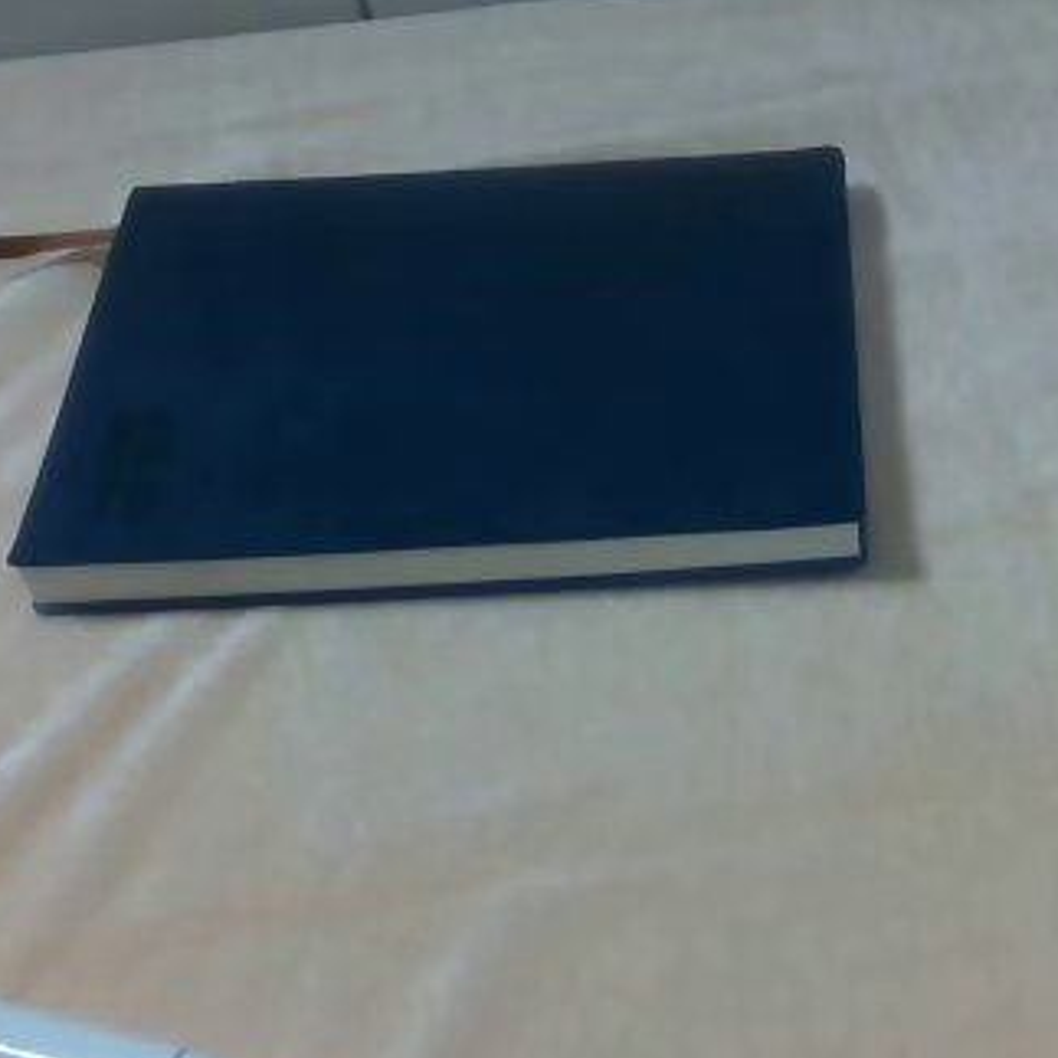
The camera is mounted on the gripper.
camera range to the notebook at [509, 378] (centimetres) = 52
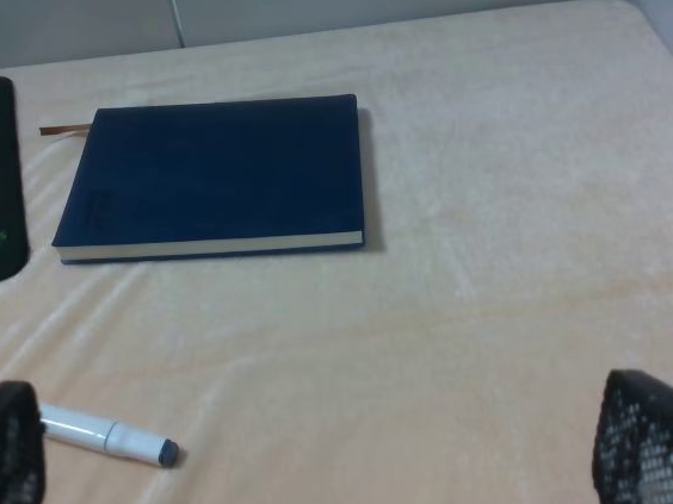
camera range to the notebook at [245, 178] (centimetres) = 52
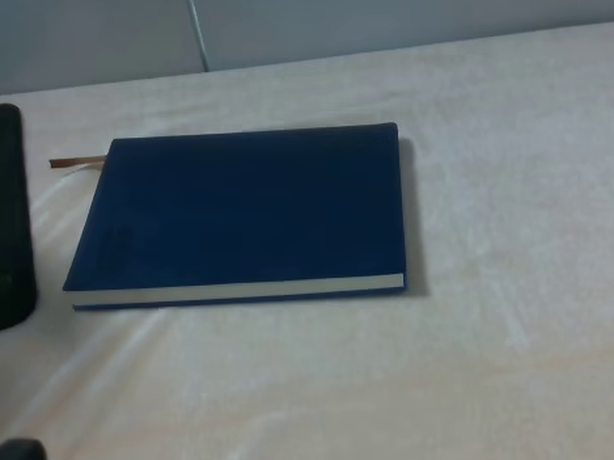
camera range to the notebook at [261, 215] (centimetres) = 52
